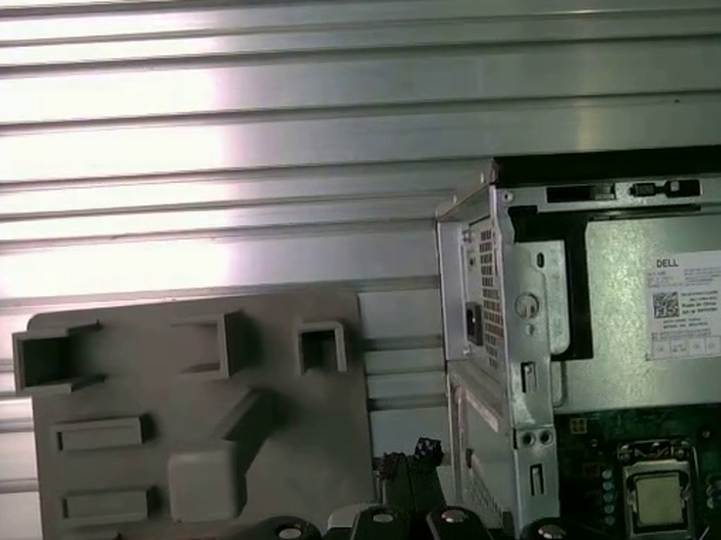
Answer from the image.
Between the tray @ (290, 465) and the surface at (303, 285), the distance is 118 millimetres.
From the viewpoint of this photo, the tray @ (290, 465) is 372 millimetres away.
The estimated depth of the surface at (303, 285) from the camera is 379 millimetres.
The distance between the lens and the surface at (67, 220) is 380 millimetres.
The camera's distance to the surface at (575, 78) comes out to 379 millimetres.
The distance from the surface at (233, 492) to the surface at (575, 78) is 334 millimetres.
Straight-line distance, the surface at (24, 46) to the surface at (67, 220): 124 millimetres.
Of the surface at (24, 46) and the surface at (233, 492), the one in front from the camera's view is the surface at (233, 492).
